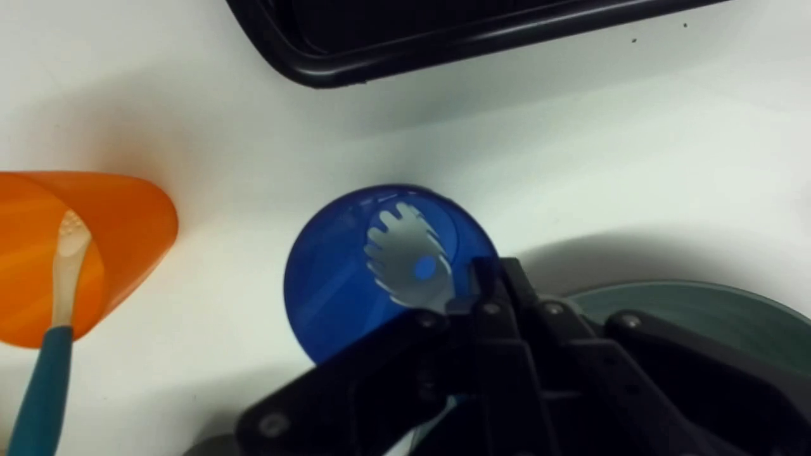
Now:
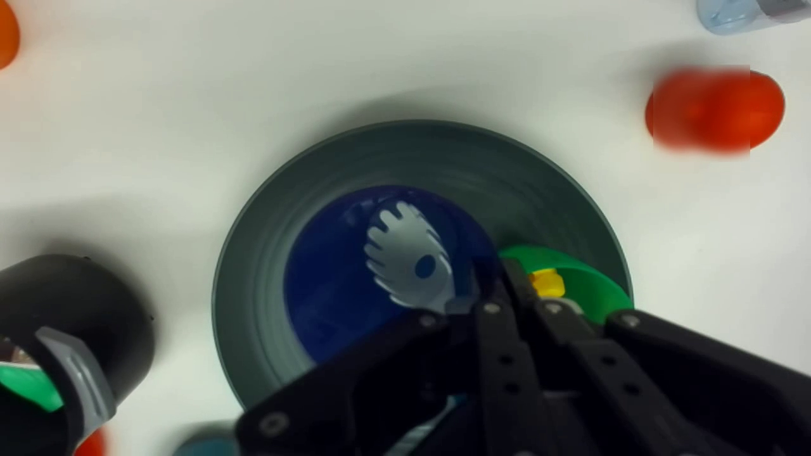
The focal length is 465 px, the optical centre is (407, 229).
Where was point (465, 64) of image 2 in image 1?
[657, 199]
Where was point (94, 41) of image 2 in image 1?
[254, 219]
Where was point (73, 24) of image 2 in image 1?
[232, 205]
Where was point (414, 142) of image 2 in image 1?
[616, 295]
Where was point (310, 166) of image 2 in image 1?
hidden
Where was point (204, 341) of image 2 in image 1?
out of view
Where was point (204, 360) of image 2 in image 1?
out of view
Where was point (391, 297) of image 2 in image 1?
moved
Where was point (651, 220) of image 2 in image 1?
out of view
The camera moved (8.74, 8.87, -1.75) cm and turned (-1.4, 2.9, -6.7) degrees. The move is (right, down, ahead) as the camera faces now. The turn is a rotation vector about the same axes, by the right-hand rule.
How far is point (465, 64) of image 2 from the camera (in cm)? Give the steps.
In image 1: (657, 199)
Lens distortion: small
Without the rotation = (657, 199) rotated by (1.4, -2.9, 6.7) degrees = (630, 216)
Disparity in x = 630 - 465 = 165 px
Pixels from centre = 630 - 407 = 223 px
Depth = (focal length * move right - pixels from centre * move ahead) / disparity = (465 * 8.74 - 223 * (-1.75)) / 165 = (4064.1 - (-390.25)) / 165 = 4454.35 / 165 = 27.0 cm
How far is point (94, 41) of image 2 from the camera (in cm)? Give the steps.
In image 1: (254, 219)
Lens distortion: small
Without the rotation = (254, 219) rotated by (1.4, -2.9, 6.7) degrees = (230, 188)
Disparity in y = 188 - 41 = 147 px
Pixels from centre = 188 - 229 = -41 px
Depth = (focal length * move down - pixels from centre * move ahead) / disparity = (465 * 8.87 - (-41) * (-1.75)) / 147 = (4124.55 - 71.75) / 147 = 4052.8 / 147 = 27.6 cm
